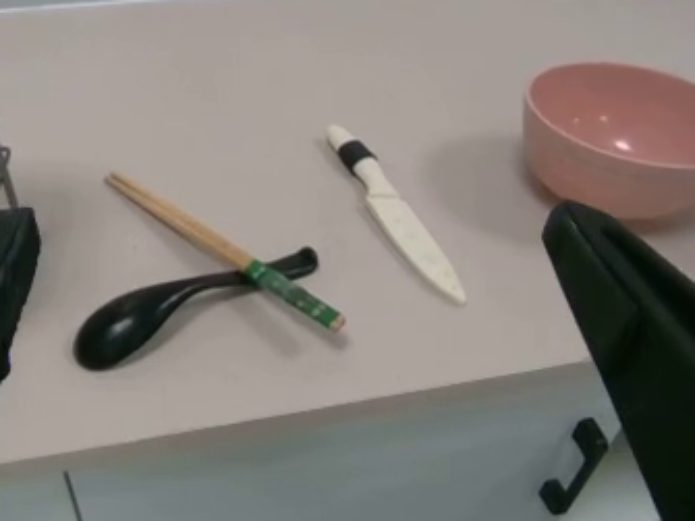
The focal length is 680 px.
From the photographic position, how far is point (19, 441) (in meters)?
0.33

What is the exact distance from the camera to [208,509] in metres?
0.42

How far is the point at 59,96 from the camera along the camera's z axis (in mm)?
590

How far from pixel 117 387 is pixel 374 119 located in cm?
34.8

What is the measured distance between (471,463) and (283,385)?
185 millimetres

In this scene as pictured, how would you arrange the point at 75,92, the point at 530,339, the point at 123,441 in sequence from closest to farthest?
the point at 123,441
the point at 530,339
the point at 75,92

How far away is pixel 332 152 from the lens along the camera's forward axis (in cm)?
56.0

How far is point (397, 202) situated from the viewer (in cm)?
50.1

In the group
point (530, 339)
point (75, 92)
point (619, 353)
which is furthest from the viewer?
point (75, 92)

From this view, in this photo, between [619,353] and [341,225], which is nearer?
[619,353]

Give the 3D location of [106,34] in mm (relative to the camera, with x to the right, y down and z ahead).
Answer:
(-257, -243, 697)

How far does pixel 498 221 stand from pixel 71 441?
329mm

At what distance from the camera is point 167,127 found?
0.57 meters

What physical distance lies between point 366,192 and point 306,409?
0.687 feet

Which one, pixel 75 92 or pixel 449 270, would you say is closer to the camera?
pixel 449 270

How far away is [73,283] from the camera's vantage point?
0.41 meters

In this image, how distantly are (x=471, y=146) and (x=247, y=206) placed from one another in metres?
0.21

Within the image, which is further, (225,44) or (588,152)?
(225,44)

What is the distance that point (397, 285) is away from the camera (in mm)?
444

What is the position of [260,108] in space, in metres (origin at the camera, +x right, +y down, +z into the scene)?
(-0.079, -0.136, 0.605)

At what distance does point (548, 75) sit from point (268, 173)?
0.23m

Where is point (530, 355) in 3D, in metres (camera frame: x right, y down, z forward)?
(0.103, 0.055, 0.410)

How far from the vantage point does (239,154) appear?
545 mm
